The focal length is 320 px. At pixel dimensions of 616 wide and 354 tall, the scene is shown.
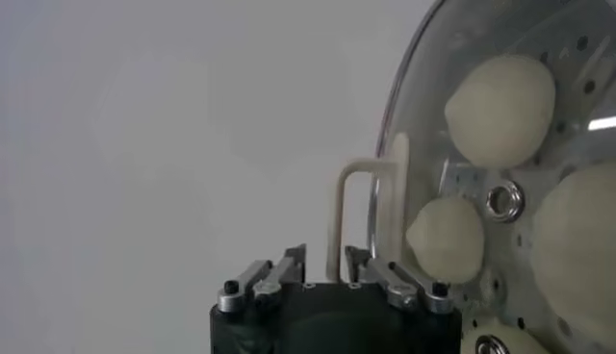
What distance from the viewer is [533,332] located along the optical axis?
205 mm

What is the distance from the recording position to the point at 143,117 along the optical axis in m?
0.49

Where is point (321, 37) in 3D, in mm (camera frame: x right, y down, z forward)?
(19, -223, 498)

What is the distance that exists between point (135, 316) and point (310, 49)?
0.49 metres

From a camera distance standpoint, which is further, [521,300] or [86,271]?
[86,271]

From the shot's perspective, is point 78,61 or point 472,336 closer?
point 472,336

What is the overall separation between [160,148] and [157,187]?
60mm

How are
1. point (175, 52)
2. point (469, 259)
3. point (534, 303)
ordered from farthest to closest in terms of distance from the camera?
point (175, 52), point (469, 259), point (534, 303)

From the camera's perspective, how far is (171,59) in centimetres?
48.5

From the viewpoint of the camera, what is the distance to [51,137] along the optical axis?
489 millimetres

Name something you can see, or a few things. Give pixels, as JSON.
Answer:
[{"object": "baozi", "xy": [577, 240]}]

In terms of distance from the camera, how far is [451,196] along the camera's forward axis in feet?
0.90

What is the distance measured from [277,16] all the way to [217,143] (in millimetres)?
219

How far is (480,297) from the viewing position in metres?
0.25

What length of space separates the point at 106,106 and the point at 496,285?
1.824 feet

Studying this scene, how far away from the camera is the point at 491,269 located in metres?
0.24

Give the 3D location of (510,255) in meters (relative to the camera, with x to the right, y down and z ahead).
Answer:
(0.145, 0.056, 0.227)

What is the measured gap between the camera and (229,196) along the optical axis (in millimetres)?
491
